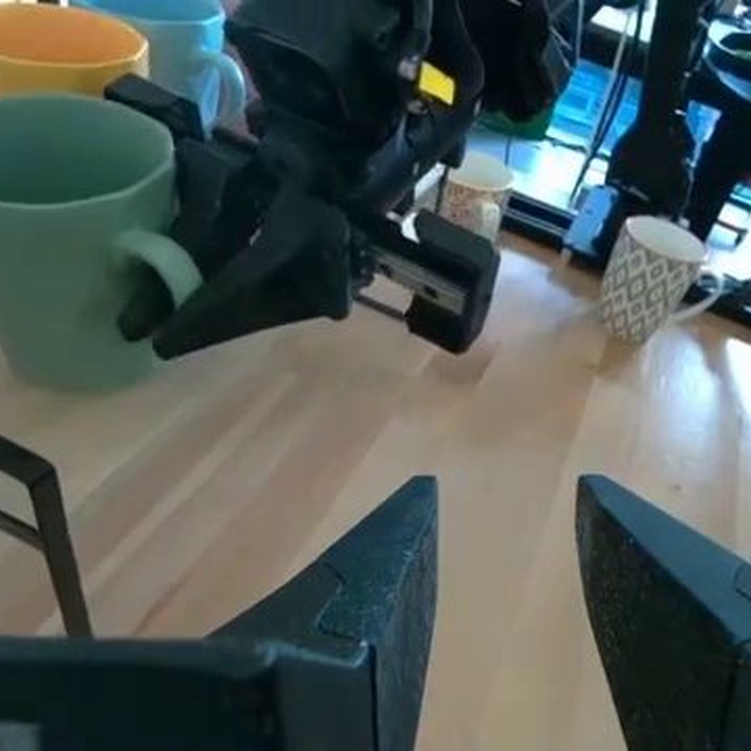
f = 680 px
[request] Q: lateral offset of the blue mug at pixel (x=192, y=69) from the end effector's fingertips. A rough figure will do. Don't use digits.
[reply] Sixteen centimetres left.
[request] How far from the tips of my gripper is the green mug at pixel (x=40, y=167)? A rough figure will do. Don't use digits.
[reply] Twenty-seven centimetres.
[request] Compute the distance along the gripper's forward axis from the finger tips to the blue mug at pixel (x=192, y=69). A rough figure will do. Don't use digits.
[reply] Thirty-four centimetres.
